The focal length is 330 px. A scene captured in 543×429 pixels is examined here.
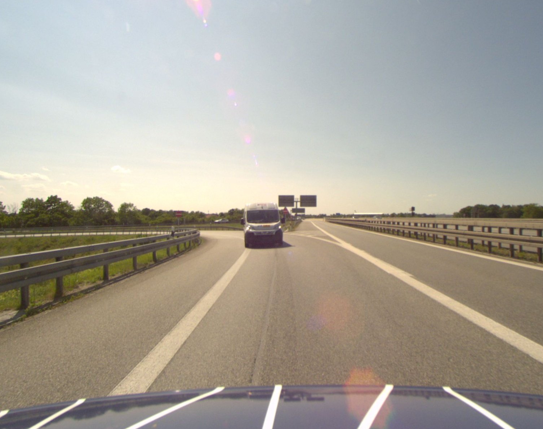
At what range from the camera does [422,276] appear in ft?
27.7

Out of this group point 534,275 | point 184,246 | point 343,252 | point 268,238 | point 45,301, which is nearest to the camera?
point 45,301

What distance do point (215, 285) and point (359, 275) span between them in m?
3.84

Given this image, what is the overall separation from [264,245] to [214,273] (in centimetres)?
733

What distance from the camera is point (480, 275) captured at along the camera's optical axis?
8.36m

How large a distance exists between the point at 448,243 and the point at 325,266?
11.5m

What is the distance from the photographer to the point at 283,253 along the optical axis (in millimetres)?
14738

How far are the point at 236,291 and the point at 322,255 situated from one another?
671 centimetres

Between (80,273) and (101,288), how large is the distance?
4.08ft

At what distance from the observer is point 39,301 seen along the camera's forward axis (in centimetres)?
720

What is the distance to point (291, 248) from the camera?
55.7 ft

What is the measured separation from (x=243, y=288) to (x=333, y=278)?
94.9 inches

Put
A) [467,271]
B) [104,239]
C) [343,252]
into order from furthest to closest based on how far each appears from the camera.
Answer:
[104,239] > [343,252] > [467,271]

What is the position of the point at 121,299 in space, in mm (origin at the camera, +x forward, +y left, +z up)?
(7109, 3206, -1814)

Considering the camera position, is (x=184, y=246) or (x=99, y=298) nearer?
(x=99, y=298)

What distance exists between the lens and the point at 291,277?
8.82 metres

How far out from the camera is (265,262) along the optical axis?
39.9ft

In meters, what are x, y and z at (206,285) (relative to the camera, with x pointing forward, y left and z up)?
(8.19, 1.61, -1.77)

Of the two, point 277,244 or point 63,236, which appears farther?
point 63,236

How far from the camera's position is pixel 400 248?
15350 mm

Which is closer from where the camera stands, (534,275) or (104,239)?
(534,275)

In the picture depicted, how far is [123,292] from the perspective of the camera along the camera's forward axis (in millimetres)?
7855

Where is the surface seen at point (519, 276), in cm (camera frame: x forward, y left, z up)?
(819, -634, -158)
